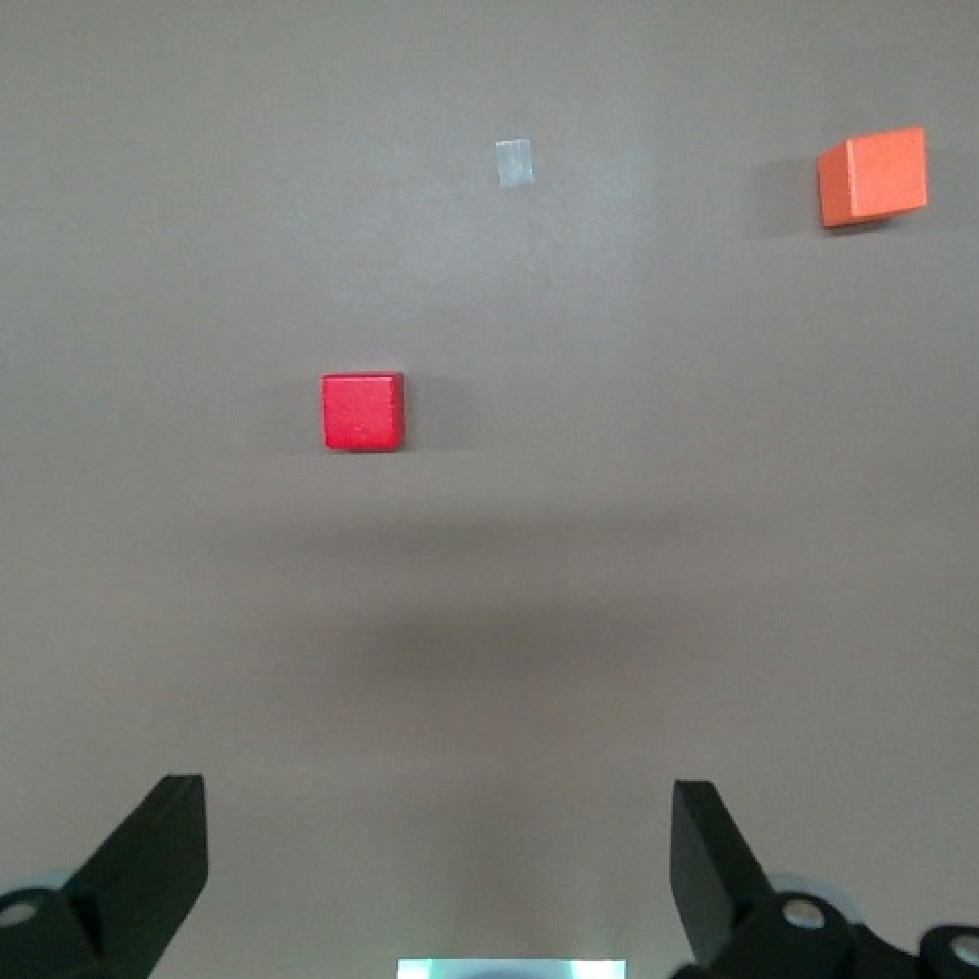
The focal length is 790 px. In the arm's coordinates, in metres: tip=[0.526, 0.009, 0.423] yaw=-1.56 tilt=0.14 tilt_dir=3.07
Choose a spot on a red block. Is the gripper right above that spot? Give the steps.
Red block: pixel (362, 408)
Where the gripper would land: (484, 454)
Error right in the picture ~ -0.081 m
Error up in the picture ~ 0.039 m
Picture right, in the arm's axes = (cos(yaw), sin(yaw)) = (cos(-1.56), sin(-1.56)) = (0.011, -1.000)
Picture up, in the arm's axes = (-sin(yaw), cos(yaw)) = (1.000, 0.011)
Move = error right * picture right + error up * picture up = -0.081 * (0.011, -1.000) + 0.039 * (1.000, 0.011) = (0.038, 0.081) m
Goal = tip + move = (0.526, 0.009) + (0.038, 0.081) = (0.564, 0.090) m
Distance to move = sqrt(0.038**2 + 0.081**2) = 0.089 m
Lined up (within 0.02 m)? 0.089 >= 0.02, so no
